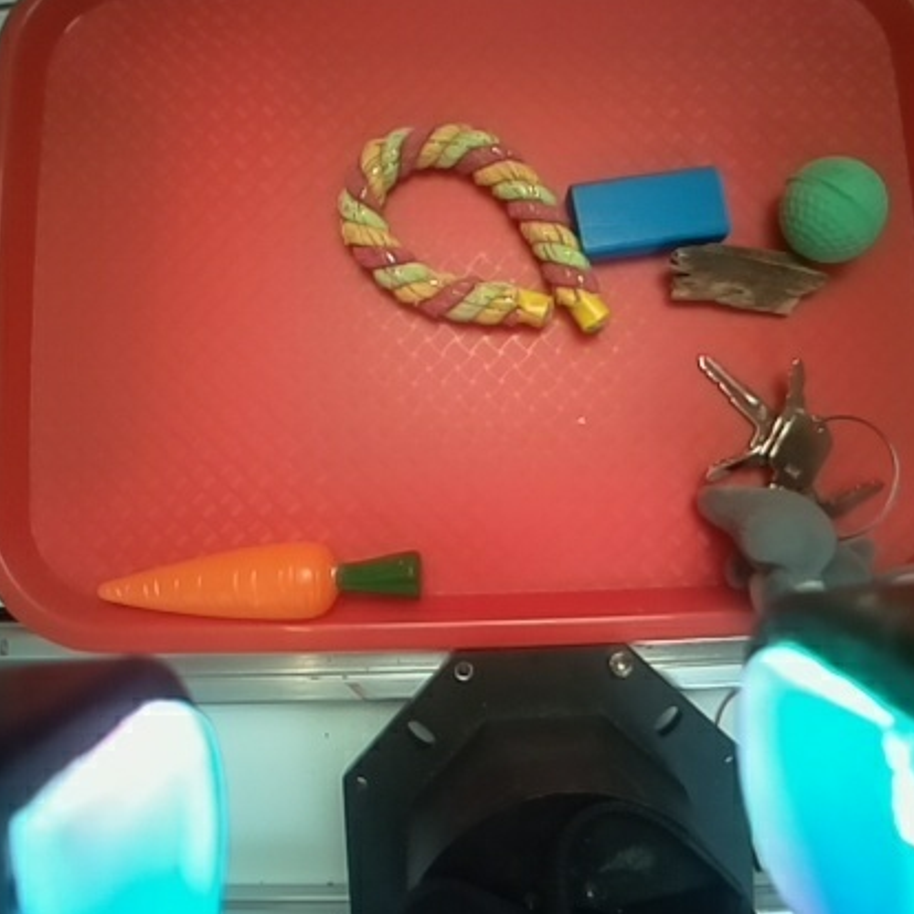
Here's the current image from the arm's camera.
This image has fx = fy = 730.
> If the robot grabbed the grey plush mouse when it meant to grab the orange carrot, did it err to the right or left?
A: left
B: right
B: right
> Suppose the image is rotated 180 degrees. Which of the teal ball or the grey plush mouse would end up nearer the bottom edge?
A: the teal ball
B: the grey plush mouse
A: the teal ball
> If a divider were set up midway between the blue block seen at <647, 208> and the teal ball, which compartment would the teal ball end up in, from the camera's view: left or right?
A: right
B: left
A: right
> Is the left half of the image free of the part of the red tray seen at <193, 391>?
A: no
B: yes
A: no
> If a spotlight crossed the photo starting at the right edge, would it light the red tray seen at <193, 391> after or before lighting the centre?
A: after
B: before
A: after
> If you crop this photo a little at a time from the bottom edge, which of the grey plush mouse or the blue block seen at <647, 208> gets cut off first?
A: the grey plush mouse
B: the blue block
A: the grey plush mouse
